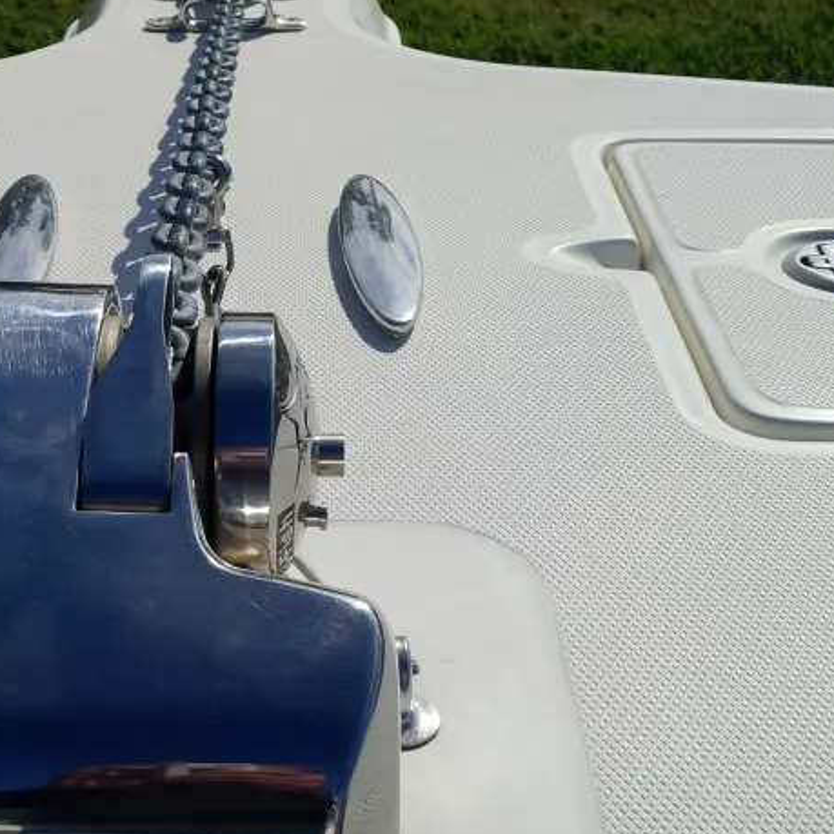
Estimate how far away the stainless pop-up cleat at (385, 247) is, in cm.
105.8
